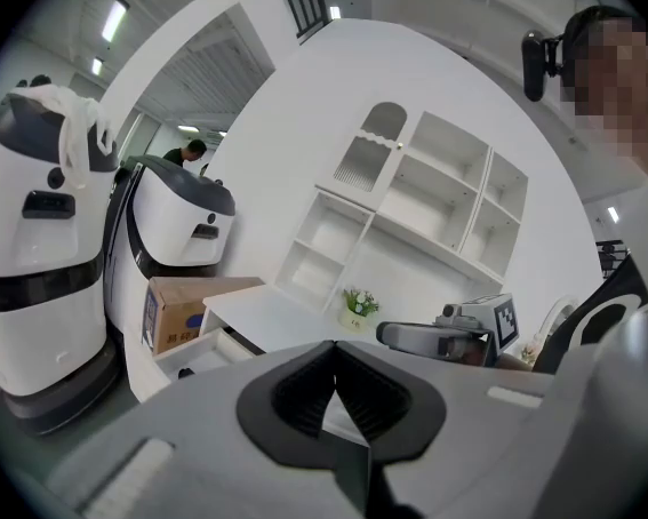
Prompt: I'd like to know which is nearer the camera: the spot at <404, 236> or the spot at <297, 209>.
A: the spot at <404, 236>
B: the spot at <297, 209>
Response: A

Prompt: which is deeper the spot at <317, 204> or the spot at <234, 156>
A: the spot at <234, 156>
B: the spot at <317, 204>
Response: A

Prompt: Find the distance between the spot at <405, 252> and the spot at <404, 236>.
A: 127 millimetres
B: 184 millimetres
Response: A

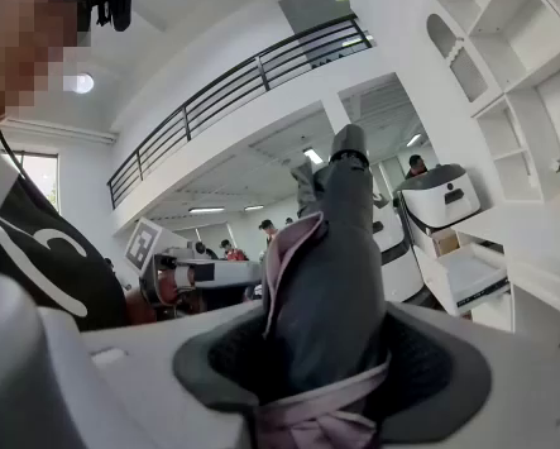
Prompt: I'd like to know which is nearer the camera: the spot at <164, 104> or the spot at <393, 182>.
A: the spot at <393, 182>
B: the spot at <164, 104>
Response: B

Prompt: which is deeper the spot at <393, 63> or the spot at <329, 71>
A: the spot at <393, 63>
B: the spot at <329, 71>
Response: B

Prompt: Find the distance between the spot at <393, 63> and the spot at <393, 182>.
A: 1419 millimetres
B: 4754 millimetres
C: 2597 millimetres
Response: B

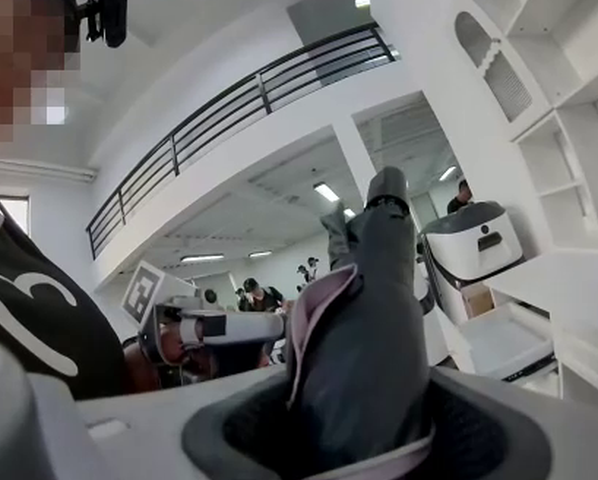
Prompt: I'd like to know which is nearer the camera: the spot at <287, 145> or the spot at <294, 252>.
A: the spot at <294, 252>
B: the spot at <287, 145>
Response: B

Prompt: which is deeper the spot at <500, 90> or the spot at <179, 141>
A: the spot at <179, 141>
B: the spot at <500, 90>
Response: A

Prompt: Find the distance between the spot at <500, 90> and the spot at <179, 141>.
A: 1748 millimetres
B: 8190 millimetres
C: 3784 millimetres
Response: C

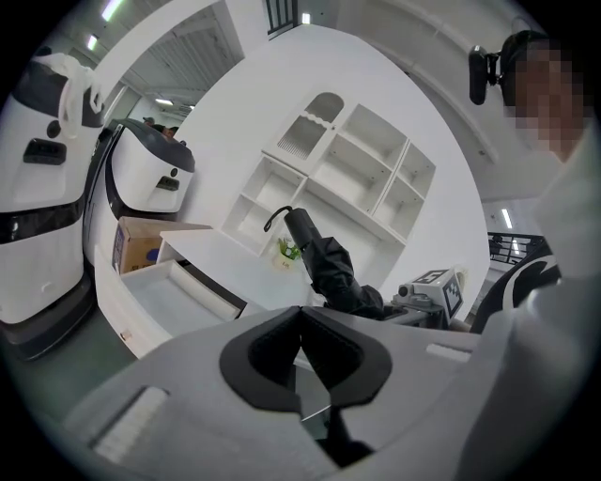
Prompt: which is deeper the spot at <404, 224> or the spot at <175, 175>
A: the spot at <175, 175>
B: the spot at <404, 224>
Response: B

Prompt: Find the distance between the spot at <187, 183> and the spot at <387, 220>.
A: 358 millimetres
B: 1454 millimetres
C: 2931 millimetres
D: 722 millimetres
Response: B

